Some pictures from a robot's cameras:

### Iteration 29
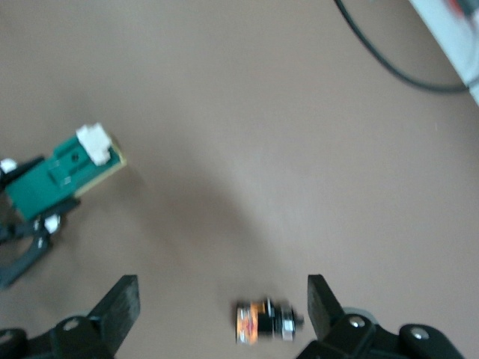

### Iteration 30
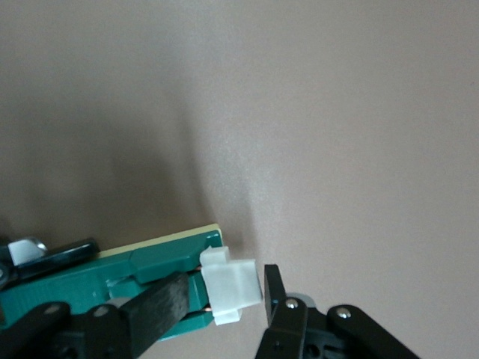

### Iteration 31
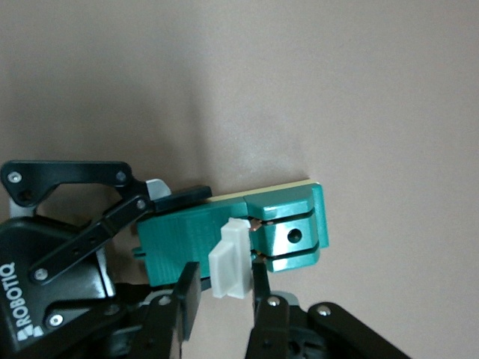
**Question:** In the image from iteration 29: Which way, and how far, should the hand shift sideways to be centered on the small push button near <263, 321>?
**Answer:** My estimate is 3.7cm to the right.

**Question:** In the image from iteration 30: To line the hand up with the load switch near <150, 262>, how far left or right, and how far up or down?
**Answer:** Shift 3.6cm to the left and 2.0cm up.

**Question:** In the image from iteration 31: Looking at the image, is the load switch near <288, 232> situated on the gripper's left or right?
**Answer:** I'd say right.

